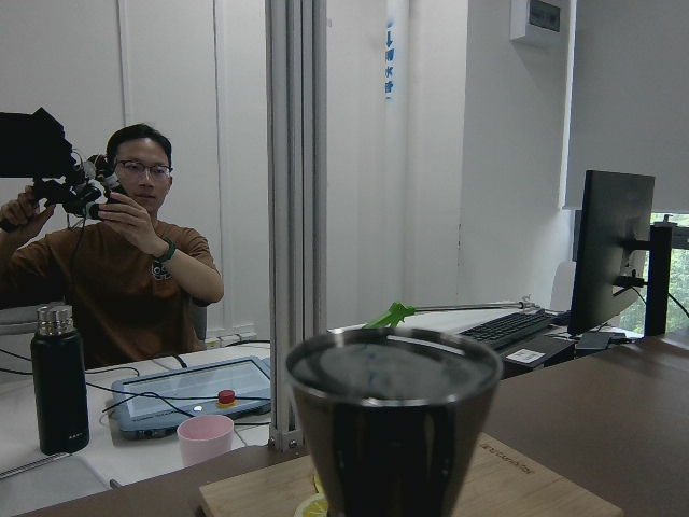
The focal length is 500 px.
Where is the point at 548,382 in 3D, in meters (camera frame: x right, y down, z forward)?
(0.329, 0.197, 0.810)

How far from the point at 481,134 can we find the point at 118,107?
167.9 cm

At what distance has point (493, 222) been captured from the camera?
2.554 m

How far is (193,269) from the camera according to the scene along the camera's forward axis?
1352 millimetres

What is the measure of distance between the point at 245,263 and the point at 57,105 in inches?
42.42

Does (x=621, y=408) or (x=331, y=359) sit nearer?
(x=331, y=359)

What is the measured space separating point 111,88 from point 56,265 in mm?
1147

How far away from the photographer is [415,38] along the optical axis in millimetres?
2567

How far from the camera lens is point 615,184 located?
3.299 ft

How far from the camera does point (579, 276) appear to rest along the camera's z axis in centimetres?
93.4

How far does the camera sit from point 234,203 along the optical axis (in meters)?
2.511

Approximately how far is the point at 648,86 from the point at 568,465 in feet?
8.246

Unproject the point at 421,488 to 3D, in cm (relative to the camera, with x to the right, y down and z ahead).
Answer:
(2.8, 8.3, 18.3)

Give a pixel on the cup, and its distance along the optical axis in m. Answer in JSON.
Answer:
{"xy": [394, 431], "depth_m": 0.173}

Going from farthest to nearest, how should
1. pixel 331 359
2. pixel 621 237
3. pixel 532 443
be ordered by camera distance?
pixel 621 237, pixel 532 443, pixel 331 359

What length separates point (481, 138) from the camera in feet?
8.026

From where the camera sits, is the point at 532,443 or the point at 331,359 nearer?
the point at 331,359

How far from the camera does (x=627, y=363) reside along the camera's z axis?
0.905 m
